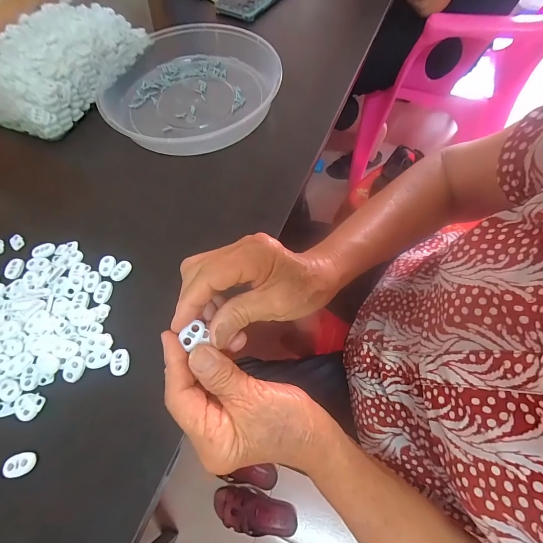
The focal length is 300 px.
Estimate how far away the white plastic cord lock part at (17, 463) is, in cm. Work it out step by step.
Endpoints: (1, 471), (37, 458)
True size ≈ 3.0 cm
Size in pixels = sqrt((37 - 1)^2 + (471 - 458)^2) = 38 px
Distance from the camera = focal length * true size / size in pixels = 300 * 3.0 / 38 = 23.7 cm
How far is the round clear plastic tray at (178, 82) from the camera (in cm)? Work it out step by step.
Endpoints: (100, 95), (277, 94)
True size ≈ 23.8 cm
Size in pixels = sqrt((277 - 100)^2 + (95 - 94)^2) = 177 px
Distance from the camera = focal length * true size / size in pixels = 300 * 23.8 / 177 = 40.3 cm
